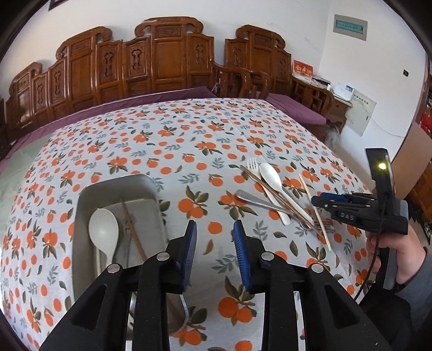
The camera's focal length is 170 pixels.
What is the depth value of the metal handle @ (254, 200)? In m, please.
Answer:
around 0.269 m
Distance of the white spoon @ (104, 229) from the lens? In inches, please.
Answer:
around 7.2 in
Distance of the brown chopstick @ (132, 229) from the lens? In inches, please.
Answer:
around 8.4 in
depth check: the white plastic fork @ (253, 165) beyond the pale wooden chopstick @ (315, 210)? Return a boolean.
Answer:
true
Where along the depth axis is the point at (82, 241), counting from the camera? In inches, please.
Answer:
around 6.2 in
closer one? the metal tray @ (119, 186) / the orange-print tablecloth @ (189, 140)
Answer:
the metal tray
